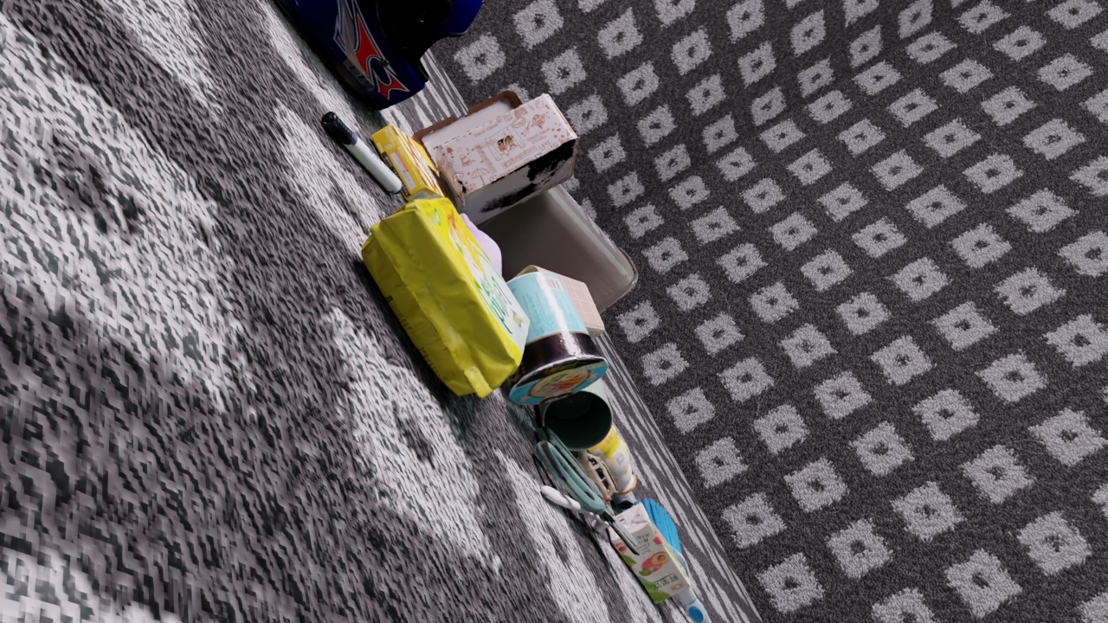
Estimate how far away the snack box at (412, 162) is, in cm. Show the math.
Opposite edges: (387, 125), (429, 198)
Physical size ≈ 10.5 cm
Size in pixels = √((429 − 387)² + (198 − 125)²) = 84 px
Focal length ≈ 790 px
Depth = focal length × physical size ÷ size in pixels = 790 × 10.5 ÷ 84 = 98.8 cm
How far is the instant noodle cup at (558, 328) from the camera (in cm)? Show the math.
Opposite edges: (537, 268), (537, 404)
Physical size ≈ 15.0 cm
Size in pixels = 404 − 268 = 136 px
Depth = focal length × physical size ÷ size in pixels = 790 × 15.0 ÷ 136 = 87.1 cm
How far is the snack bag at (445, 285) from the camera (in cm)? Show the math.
Opposite edges: (392, 213), (504, 382)
Physical size ≈ 18.0 cm
Size in pixels = √((504 − 392)² + (382 − 213)²) = 203 px
Depth = focal length × physical size ÷ size in pixels = 790 × 18.0 ÷ 203 = 70.0 cm
